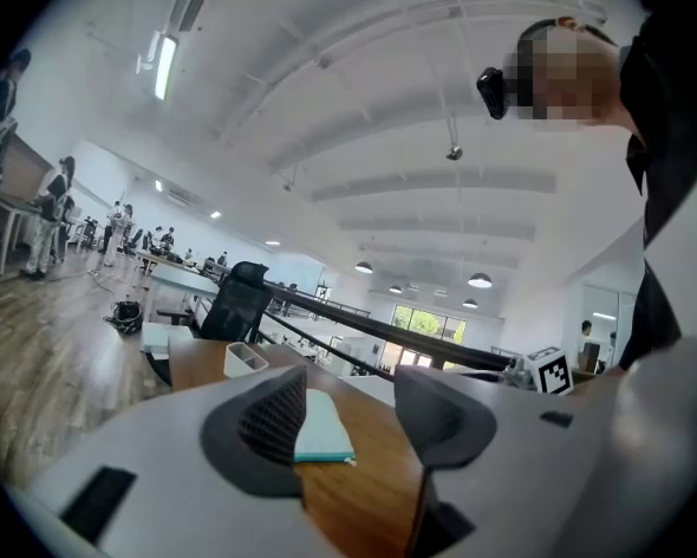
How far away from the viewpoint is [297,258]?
532.1 cm

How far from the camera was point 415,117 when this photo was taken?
5.825 ft

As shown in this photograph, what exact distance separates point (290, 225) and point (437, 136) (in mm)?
3806

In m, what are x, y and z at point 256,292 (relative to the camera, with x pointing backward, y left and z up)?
(-1.181, 0.650, -0.097)

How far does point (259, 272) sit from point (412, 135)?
9.312 feet

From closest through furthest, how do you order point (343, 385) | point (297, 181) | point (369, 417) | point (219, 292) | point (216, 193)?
point (369, 417), point (343, 385), point (219, 292), point (216, 193), point (297, 181)

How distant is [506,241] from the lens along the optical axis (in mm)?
3370

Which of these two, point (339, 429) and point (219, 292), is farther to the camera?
point (219, 292)

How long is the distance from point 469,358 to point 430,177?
3.456 metres

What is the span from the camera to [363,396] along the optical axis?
2.030 ft

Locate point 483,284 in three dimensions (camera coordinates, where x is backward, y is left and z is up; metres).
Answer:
(-3.215, -2.844, -0.114)

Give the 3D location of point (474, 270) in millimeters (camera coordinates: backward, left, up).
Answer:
(-4760, -3833, 269)

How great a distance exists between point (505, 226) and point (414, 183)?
93.60 inches

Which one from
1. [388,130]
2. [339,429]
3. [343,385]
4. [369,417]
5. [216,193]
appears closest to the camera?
[339,429]

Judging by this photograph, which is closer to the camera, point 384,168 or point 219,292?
point 219,292

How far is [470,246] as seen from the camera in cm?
409.4

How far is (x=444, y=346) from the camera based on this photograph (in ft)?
2.136

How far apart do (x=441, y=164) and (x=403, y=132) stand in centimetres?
90.4

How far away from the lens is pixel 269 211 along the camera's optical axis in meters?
3.977

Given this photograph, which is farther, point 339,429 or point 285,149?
point 285,149

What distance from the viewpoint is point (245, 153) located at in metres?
3.142

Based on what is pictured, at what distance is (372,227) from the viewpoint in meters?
5.051

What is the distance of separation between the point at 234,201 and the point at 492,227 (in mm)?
5783
